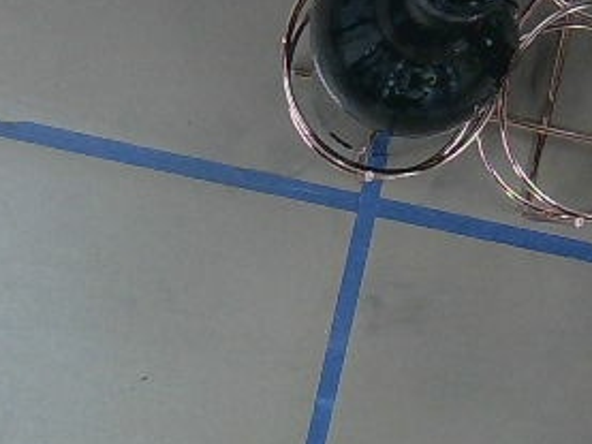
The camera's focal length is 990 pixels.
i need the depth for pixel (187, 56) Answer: Approximately 49.9 centimetres.
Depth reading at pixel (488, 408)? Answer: Around 50.1 centimetres.
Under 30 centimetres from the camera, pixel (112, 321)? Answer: Nope.
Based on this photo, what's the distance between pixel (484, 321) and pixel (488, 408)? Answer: 4.6 centimetres
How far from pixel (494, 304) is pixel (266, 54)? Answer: Approximately 16.9 centimetres.
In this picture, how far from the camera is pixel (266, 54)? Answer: 49.9 centimetres from the camera.
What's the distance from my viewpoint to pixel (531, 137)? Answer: It's 49.8 centimetres away.
